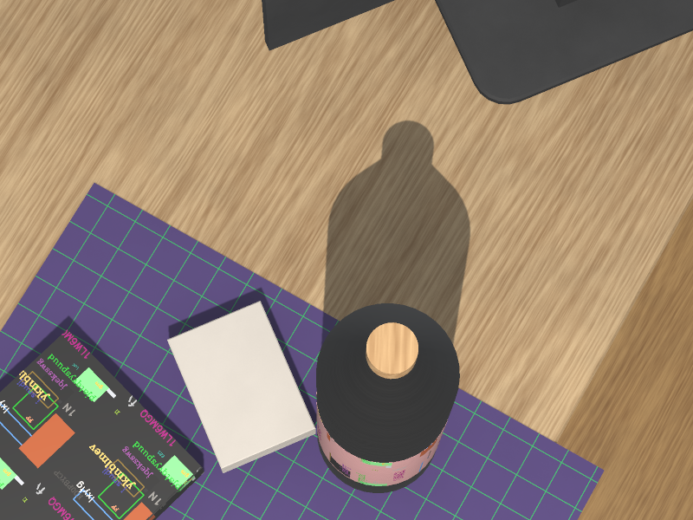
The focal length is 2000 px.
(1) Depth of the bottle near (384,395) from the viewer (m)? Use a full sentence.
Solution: The bottle near (384,395) has a depth from the camera of 1.18 m.
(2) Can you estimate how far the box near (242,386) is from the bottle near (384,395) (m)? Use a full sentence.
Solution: The distance of the bottle near (384,395) from the box near (242,386) is about 0.27 m.
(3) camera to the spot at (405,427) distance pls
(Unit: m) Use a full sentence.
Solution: The z-distance from the camera to the spot at (405,427) is 1.20 m.
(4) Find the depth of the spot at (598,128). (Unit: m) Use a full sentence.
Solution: The image puts the spot at (598,128) at a depth of 1.51 m.
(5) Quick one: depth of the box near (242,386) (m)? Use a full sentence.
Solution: The camera is separated from the box near (242,386) by 1.43 m.
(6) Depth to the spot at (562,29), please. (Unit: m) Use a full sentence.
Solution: The distance from the camera to the spot at (562,29) is 1.52 m.
